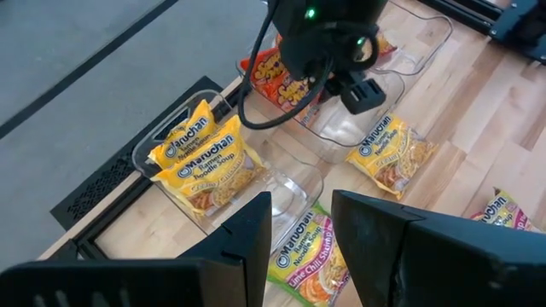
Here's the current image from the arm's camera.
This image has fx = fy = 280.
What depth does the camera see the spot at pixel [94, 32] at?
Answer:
172.0 centimeters
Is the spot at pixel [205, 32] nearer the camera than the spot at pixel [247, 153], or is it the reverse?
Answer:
the spot at pixel [247, 153]
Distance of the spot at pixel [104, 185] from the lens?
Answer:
77.5 centimeters
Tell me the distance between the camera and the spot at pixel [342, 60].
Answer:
34.0 centimeters
